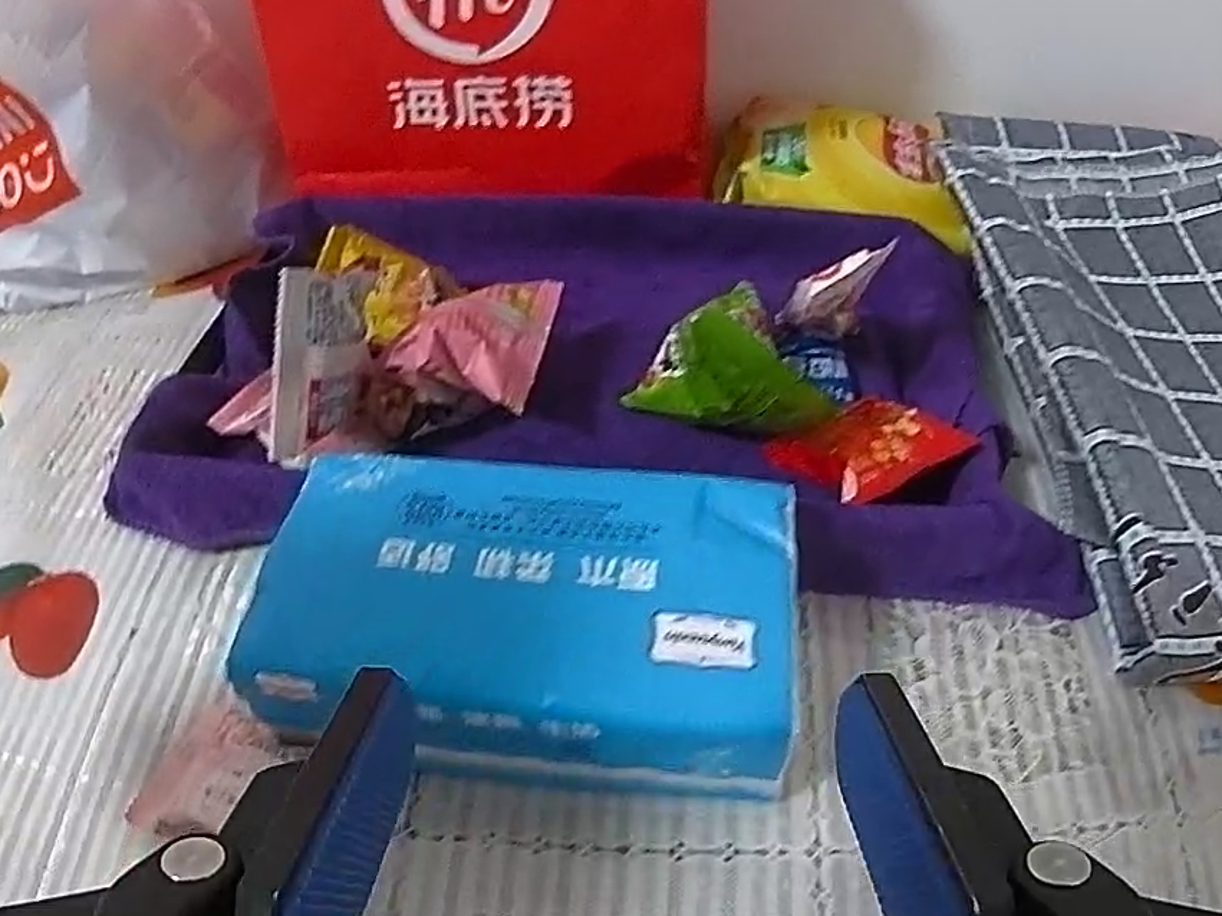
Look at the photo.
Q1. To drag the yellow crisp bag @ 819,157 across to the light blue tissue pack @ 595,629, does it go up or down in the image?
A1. down

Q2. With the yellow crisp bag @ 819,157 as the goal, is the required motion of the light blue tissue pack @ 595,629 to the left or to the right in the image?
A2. right

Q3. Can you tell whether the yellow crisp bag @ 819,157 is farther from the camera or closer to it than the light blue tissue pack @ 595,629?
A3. farther

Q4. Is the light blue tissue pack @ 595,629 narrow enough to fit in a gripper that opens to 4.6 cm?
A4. nope

